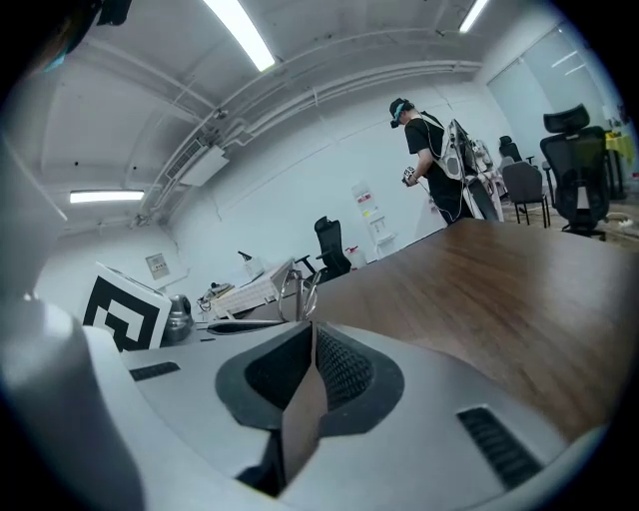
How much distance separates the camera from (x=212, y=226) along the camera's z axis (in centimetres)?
278.9

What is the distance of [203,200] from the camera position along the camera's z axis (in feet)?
8.908

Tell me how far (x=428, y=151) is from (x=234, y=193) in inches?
116.37

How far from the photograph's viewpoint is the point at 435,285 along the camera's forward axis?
1.045ft

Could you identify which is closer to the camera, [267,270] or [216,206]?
[267,270]

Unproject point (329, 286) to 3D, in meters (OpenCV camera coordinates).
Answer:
(0.061, 0.160, 0.649)

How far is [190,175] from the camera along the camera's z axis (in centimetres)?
197.0

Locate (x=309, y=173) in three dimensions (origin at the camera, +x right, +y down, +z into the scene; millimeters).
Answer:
(-112, -1240, 2262)

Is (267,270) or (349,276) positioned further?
(267,270)

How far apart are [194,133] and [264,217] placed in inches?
66.73

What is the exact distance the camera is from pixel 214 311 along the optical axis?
8.152 ft

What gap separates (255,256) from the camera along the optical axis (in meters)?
2.718

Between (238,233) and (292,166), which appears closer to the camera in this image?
(292,166)

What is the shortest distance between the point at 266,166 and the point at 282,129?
2.356 feet

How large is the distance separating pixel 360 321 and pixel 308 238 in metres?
2.158

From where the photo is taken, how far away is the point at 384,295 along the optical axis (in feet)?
1.317

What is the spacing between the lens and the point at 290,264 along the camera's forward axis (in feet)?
8.056

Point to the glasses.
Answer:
[295,288]
